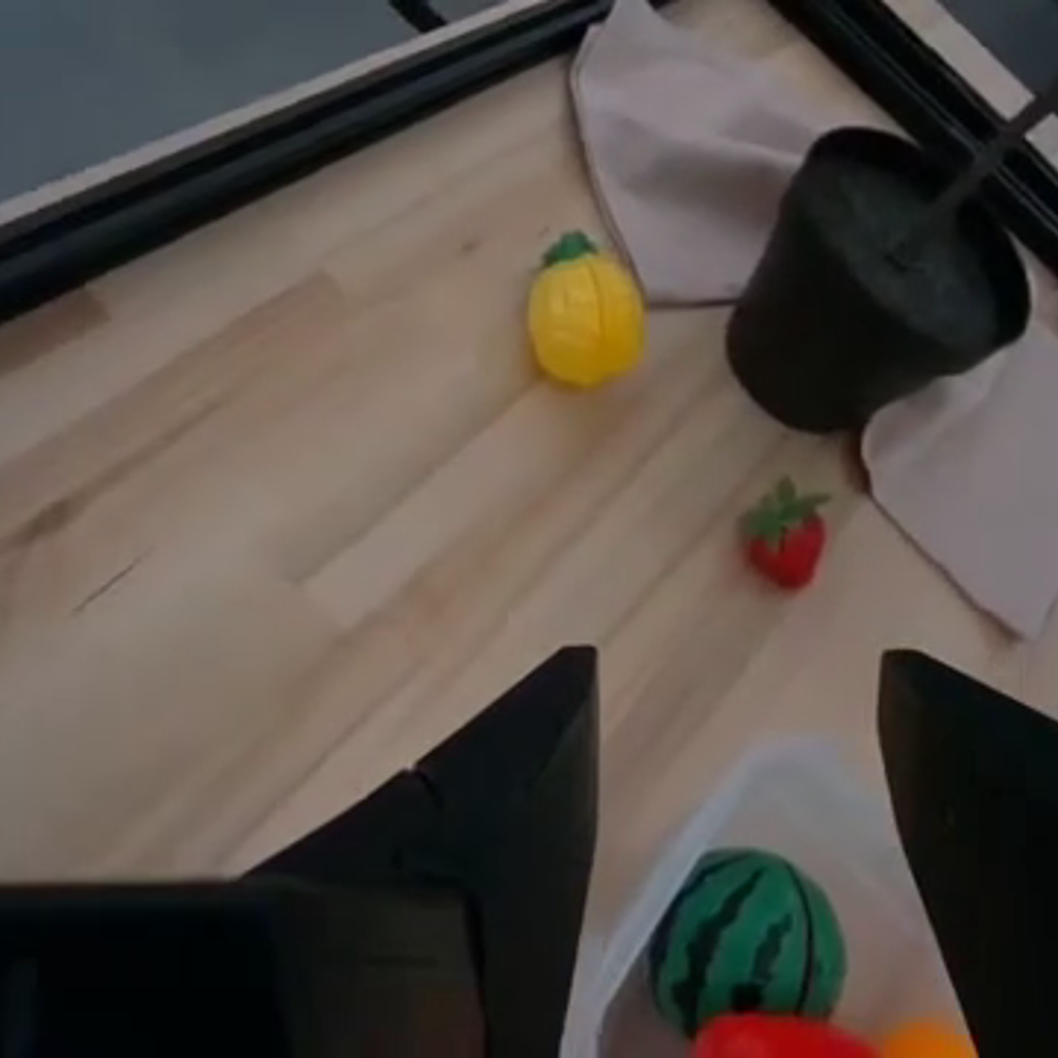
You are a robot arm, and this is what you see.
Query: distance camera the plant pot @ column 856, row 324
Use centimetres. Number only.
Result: 38.6
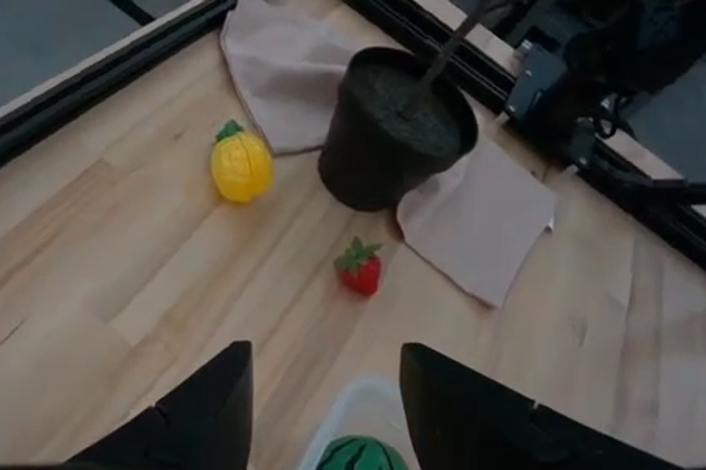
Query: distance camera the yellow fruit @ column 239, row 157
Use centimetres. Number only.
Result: 38.2
